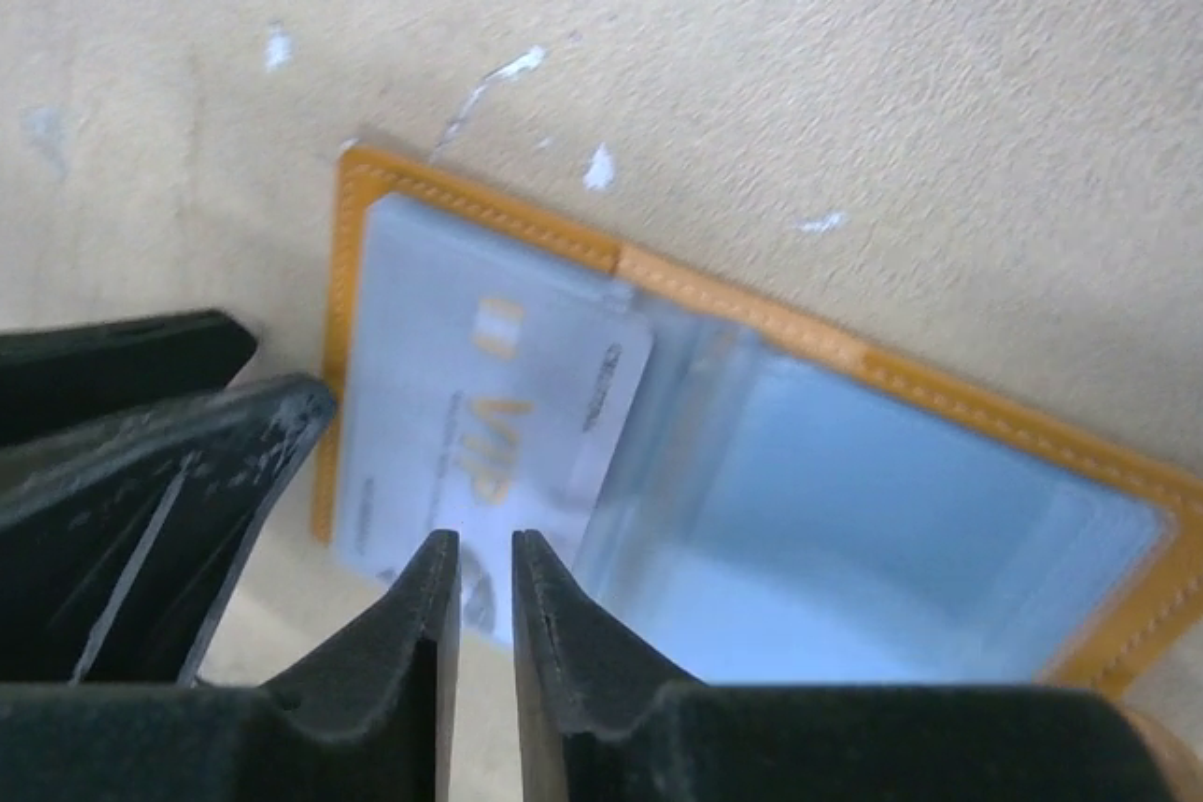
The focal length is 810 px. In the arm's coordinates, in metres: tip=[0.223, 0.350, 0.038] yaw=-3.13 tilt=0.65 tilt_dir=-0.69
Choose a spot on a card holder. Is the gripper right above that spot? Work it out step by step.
Card holder: pixel (860, 528)
Spot straight below the gripper: (530, 501)
Error right in the image ≈ 0.060 m
Error up in the image ≈ 0.012 m, after correcting for the viewing angle (in raw pixels, the point is below the landing spot)
Image right, in the arm's axes = (cos(yaw), sin(yaw)) = (cos(-3.13), sin(-3.13)) = (-1.000, -0.012)
Image up, in the arm's axes = (-sin(yaw), cos(yaw)) = (0.012, -1.000)
Move = error right · image right + error up · image up = 0.060 · (-1.000, -0.012) + 0.012 · (0.012, -1.000) = (-0.060, -0.013) m
Goal = tip + move = (0.223, 0.350) + (-0.060, -0.013) = (0.163, 0.337) m
Distance to move = √((-0.060)² + (-0.013)²) = 0.061 m
Lined up (within 0.02 m)? 0.061 ≥ 0.02, so no
